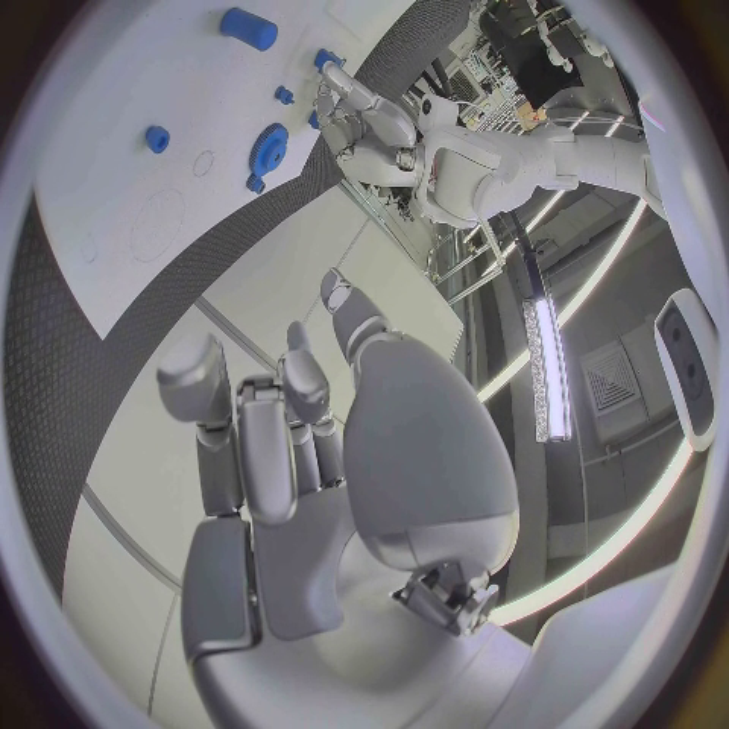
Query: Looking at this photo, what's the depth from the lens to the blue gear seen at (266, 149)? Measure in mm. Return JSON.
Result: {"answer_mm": 193}
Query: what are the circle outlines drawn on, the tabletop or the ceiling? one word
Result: Tabletop
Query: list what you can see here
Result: A grey robot hand, a second white robot arm and hand, blue gears and a blue cylinder, a white tabletop and ceiling lights.
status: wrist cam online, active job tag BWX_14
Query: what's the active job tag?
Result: BWX_14
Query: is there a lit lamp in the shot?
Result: Yes, there's a lit lamp on the ceiling.
